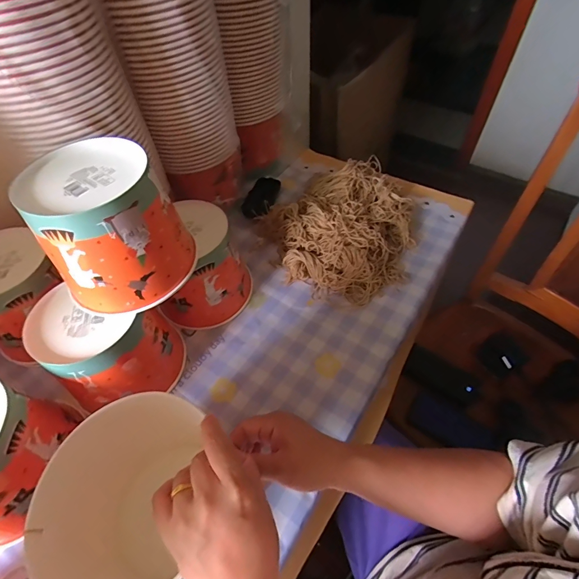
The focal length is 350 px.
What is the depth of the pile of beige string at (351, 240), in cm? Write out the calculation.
Edge pixels: (352, 160), (352, 304)
Actual span ≈ 26.2 cm
Span in the image = 304 - 160 = 144 px
Distance = focal length × actual span / span in the image = 350 × 26.2 / 144 = 63.7 cm
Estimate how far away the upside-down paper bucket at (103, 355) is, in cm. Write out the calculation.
Edge pixels: (23, 347), (185, 347)
Actual span ≈ 21.4 cm
Span in the image = 185 - 23 = 162 px
Distance = focal length × actual span / span in the image = 350 × 21.4 / 162 = 46.2 cm
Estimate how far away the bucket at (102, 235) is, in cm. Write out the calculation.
Edge pixels: (59, 148), (159, 303)
Actual span ≈ 21.2 cm
Span in the image = √((159 - 59)² + (303 - 148)²) = 184 px
Distance = focal length × actual span / span in the image = 350 × 21.2 / 184 = 40.3 cm
